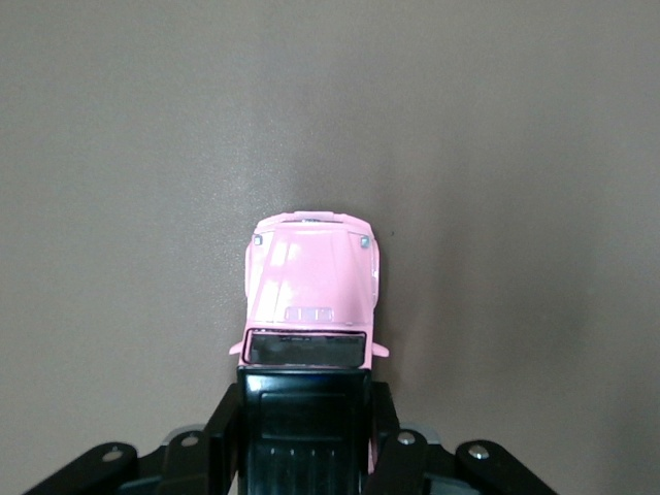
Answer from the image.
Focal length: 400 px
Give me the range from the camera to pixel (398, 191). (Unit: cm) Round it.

17 cm

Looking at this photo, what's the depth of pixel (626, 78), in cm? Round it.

17 cm

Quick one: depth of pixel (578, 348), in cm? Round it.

17 cm

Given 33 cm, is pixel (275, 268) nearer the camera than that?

Yes

